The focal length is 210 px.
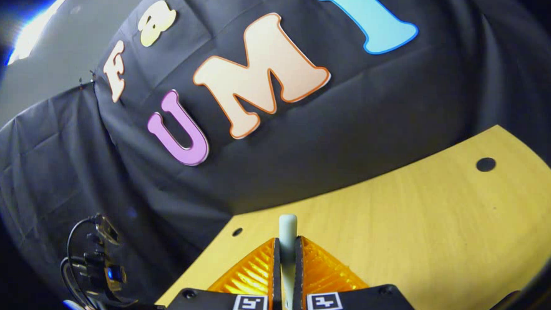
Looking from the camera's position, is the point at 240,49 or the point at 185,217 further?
the point at 185,217

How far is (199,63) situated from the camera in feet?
2.00

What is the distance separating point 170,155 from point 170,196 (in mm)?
255

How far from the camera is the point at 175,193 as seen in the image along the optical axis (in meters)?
0.89

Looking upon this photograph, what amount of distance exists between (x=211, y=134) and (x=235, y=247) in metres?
0.46

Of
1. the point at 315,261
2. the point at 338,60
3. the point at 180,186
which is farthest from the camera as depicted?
the point at 180,186

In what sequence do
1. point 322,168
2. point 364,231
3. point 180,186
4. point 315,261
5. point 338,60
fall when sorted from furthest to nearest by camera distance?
point 180,186 > point 322,168 > point 338,60 > point 364,231 > point 315,261

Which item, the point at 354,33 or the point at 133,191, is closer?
the point at 354,33

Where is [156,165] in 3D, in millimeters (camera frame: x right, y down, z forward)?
(-593, 60, 867)

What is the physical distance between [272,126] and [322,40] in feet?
1.10

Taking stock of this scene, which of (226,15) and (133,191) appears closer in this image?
(226,15)

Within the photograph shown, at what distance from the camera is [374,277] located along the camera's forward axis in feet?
0.83

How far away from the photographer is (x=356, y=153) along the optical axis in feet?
1.82

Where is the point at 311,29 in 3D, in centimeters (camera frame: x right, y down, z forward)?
(9.4, -40.4, 45.7)

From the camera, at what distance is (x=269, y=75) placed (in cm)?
55.6

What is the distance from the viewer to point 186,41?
59.4 cm

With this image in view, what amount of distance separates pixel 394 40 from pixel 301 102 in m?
0.34

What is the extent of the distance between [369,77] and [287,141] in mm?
328

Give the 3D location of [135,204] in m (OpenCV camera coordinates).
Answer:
(-0.815, 0.324, 0.913)

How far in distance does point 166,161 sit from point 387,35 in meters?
1.01

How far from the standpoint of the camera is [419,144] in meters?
0.47

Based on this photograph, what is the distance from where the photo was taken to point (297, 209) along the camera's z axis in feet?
2.08

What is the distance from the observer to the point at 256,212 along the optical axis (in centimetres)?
77.9
